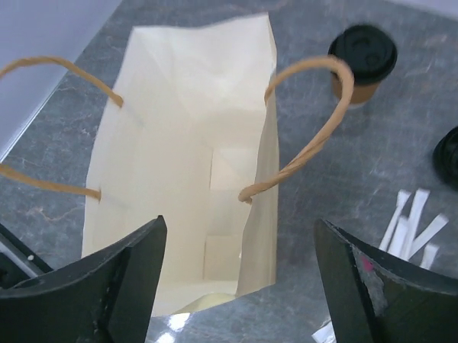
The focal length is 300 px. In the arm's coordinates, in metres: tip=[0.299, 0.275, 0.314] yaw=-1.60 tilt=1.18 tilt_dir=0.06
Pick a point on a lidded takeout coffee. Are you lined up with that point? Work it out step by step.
Lidded takeout coffee: pixel (362, 62)
Spot straight below the gripper: (286, 259)
Offset right in the image ≈ 0.117 m
Offset up in the image ≈ 0.240 m
Image right, in the arm's axes = (cos(yaw), sin(yaw)) = (cos(-1.60), sin(-1.60)) = (-0.029, -1.000)
Image up, in the arm's axes = (-sin(yaw), cos(yaw)) = (1.000, -0.029)
Move = offset right · image right + offset up · image up = 0.117 · (-0.029, -1.000) + 0.240 · (1.000, -0.029) = (0.237, -0.124) m
New position = tip + move = (0.299, 0.275) + (0.237, -0.124) = (0.536, 0.151) m
Length of the move = √(0.237² + (-0.124)²) = 0.267 m
Lined up (within 0.02 m)? 0.267 ≥ 0.02, so no
